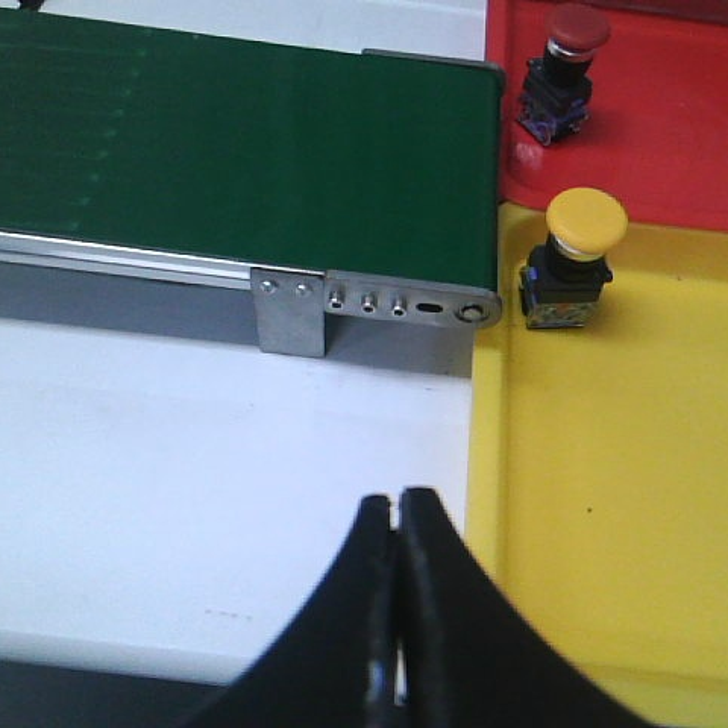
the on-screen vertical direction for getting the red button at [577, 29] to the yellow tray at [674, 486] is down
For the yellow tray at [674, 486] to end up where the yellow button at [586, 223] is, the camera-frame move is 4.5 cm to the left, 12.3 cm up and 1.4 cm back.
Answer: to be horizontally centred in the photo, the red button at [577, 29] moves left.
